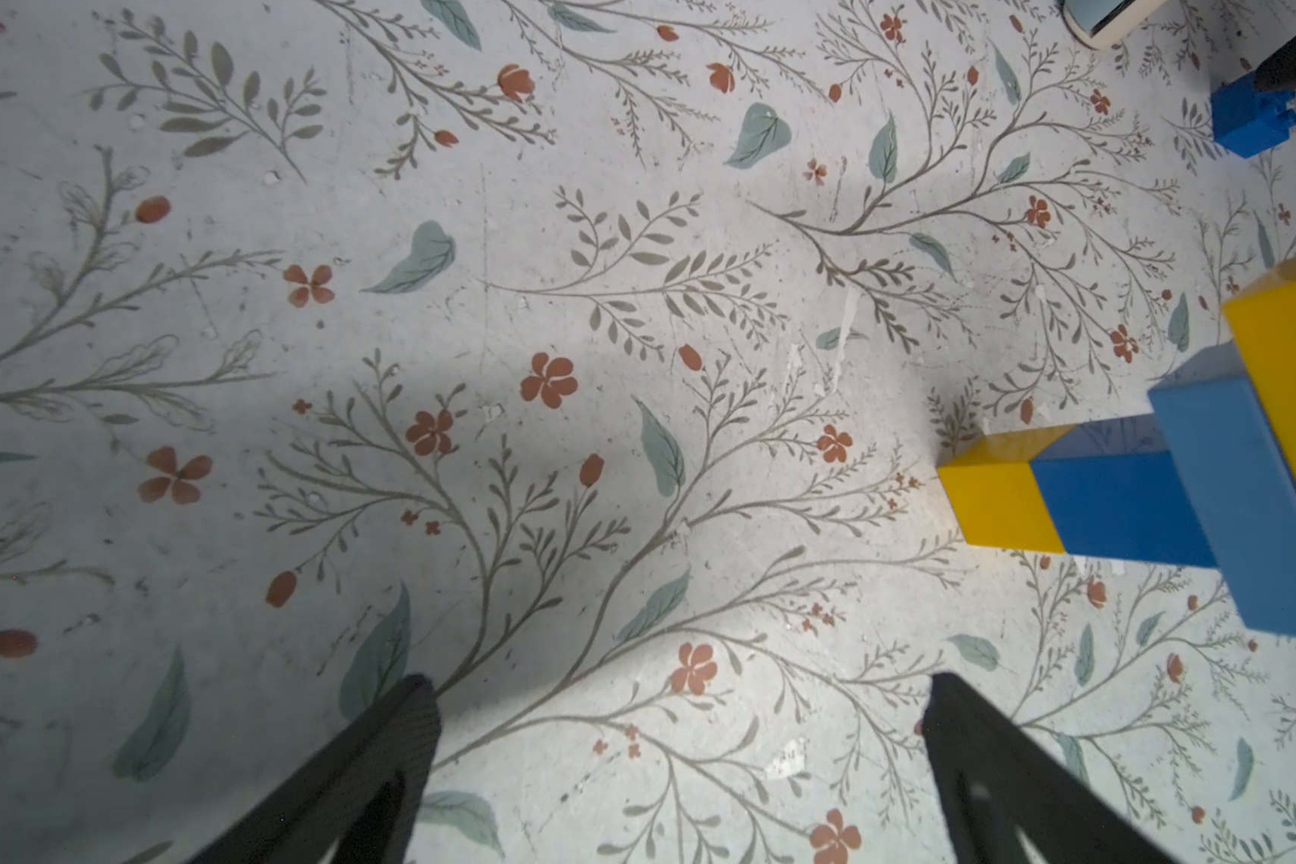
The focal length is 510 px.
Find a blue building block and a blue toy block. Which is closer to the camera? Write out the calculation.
Blue building block: pixel (1254, 120), depth ≈ 29.3 cm
Blue toy block: pixel (1108, 478), depth ≈ 14.8 cm
Depths: 14.8 < 29.3
Closer: blue toy block
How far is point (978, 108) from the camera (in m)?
0.241
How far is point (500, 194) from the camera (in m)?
0.161
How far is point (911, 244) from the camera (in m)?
0.215
